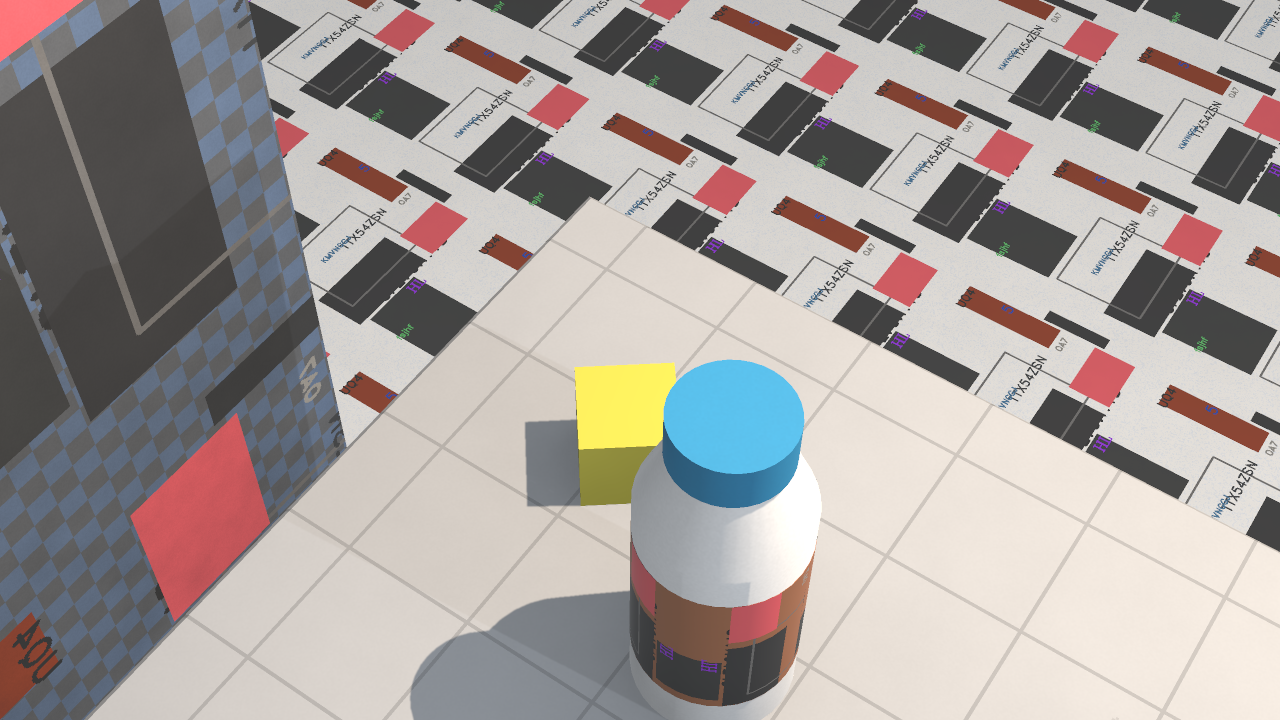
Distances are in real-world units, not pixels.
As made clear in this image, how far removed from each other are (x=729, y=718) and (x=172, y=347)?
0.332 metres

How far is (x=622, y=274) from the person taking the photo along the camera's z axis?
20.85 inches

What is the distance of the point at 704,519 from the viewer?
1.213ft

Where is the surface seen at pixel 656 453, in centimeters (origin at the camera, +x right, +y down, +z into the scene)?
(0.4, 2.1, 38.3)

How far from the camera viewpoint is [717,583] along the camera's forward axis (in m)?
0.377

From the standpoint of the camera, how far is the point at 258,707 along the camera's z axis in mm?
439

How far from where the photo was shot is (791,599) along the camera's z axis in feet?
1.297

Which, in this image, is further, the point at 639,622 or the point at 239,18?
the point at 239,18

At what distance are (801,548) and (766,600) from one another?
0.051 feet

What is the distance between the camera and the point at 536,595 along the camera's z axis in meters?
0.460

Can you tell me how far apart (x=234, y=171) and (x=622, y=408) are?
0.841 ft

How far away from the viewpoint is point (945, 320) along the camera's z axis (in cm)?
171.0

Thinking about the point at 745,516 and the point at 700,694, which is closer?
the point at 745,516

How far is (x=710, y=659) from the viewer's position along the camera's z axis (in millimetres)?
405

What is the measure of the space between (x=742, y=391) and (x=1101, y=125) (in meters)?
1.611

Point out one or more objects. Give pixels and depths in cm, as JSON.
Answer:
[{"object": "block", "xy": [618, 426], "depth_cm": 46.0}]

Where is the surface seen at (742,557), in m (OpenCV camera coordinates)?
(0.022, 0.043, 0.374)

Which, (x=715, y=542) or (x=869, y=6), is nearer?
(x=715, y=542)
